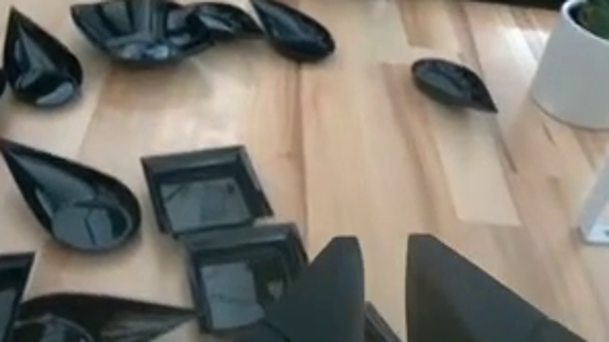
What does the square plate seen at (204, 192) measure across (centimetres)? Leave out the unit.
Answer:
6.1
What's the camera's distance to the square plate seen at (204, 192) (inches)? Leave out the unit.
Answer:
15.1
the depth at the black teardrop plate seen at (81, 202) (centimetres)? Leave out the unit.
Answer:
35.9
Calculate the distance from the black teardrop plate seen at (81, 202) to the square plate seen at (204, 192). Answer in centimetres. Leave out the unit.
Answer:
6.7
